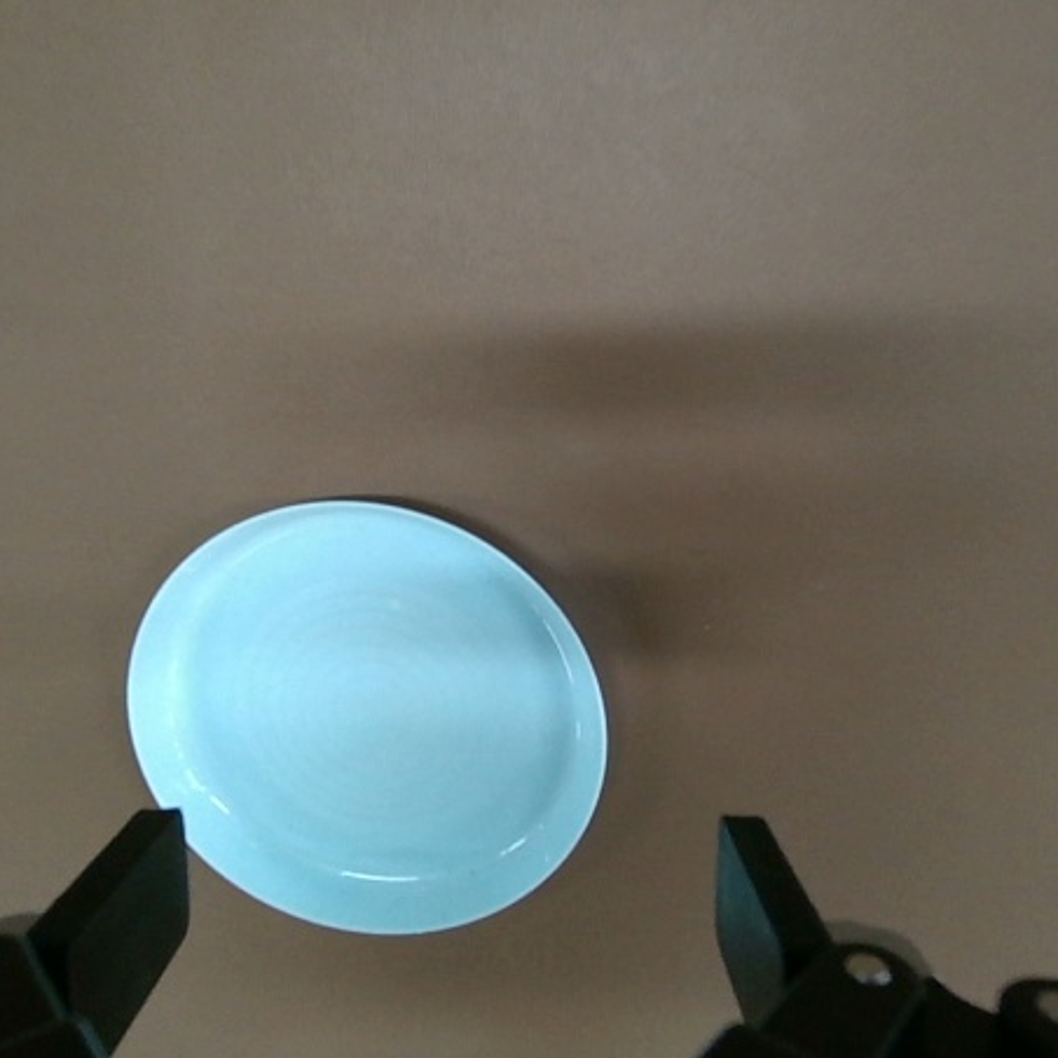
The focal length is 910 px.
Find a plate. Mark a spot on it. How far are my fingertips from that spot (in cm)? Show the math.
Where the fingertips would meet: pixel (461, 839), depth ~ 16.4 cm
Plate: pixel (366, 705), depth ~ 35.4 cm
Forward = object depth - fingertip depth = 35.4 - 16.4 = 19.0 cm
Right of the fingertips ~ -5.0 cm
Down from the fingertips ~ 1.7 cm
Distance = sqrt(forward**2 + right**2 + down**2) = sqrt(19.0**2 + (-5.0)**2 + 1.7**2) = 19.7 cm
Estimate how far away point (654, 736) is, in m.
0.35
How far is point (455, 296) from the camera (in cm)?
31.2
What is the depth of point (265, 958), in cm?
39.9
